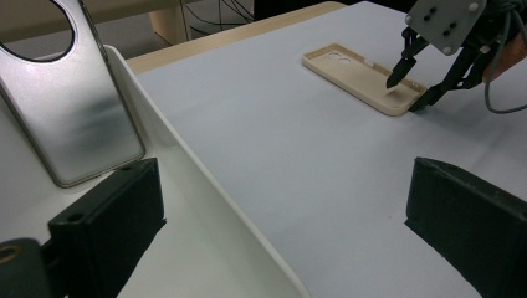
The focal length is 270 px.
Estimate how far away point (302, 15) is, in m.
0.605
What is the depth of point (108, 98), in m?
0.240
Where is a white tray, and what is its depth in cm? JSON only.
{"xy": [205, 186], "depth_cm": 14.8}
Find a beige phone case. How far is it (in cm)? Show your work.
Pixel: (357, 75)
Edge pixels: (308, 52), (412, 104)
Span in pixels = √((412 − 308)² + (104 − 52)²) = 116 px
Real span ≈ 16.9 cm
Distance = focal length × real span / span in pixels = 270 × 16.9 / 116 = 39.3 cm
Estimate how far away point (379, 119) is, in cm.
31.8
